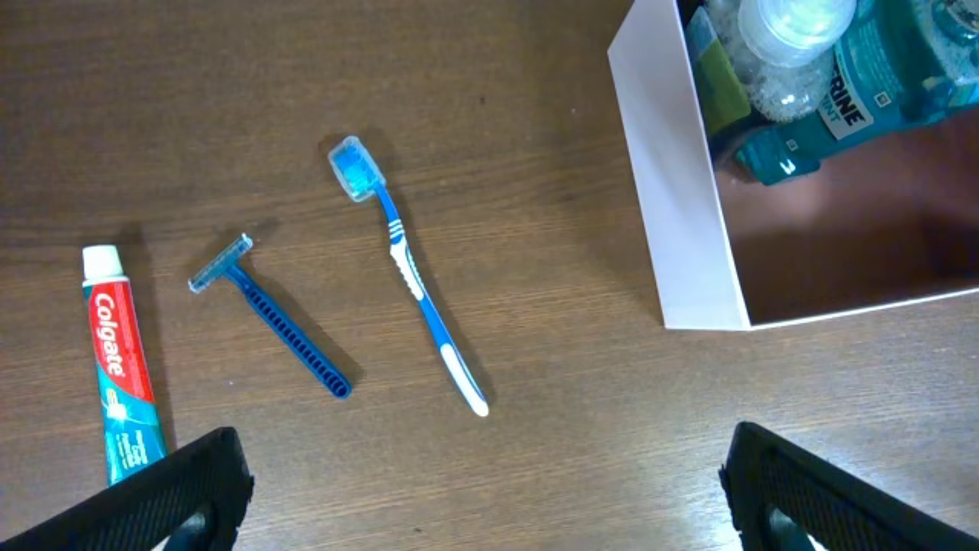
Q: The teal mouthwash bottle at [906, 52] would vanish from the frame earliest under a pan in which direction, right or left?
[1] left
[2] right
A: 1
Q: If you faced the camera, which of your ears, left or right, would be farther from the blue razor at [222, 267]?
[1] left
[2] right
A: 1
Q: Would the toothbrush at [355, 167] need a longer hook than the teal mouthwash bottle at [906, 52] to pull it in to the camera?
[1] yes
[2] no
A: 1
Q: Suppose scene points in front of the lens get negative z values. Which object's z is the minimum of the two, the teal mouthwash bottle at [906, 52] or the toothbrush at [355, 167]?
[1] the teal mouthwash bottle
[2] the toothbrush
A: 2
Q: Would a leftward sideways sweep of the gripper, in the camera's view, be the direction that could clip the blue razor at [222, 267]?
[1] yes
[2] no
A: 1
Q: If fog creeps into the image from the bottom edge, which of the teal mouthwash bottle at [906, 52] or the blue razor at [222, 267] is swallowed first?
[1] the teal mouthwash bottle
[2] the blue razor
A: 2
